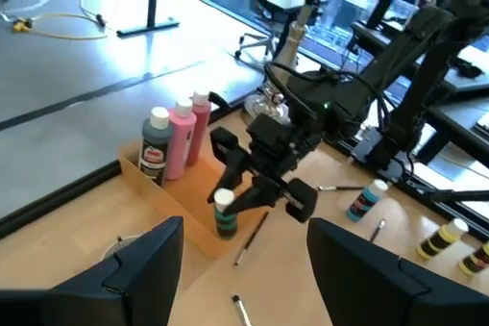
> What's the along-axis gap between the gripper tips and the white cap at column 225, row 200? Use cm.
28.9
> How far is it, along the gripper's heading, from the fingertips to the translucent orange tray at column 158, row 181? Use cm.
40.9
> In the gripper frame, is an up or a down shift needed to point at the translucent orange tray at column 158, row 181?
down
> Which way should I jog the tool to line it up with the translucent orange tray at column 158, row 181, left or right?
left
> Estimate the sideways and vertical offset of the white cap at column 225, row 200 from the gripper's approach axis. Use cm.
0.1 right / 12.0 down
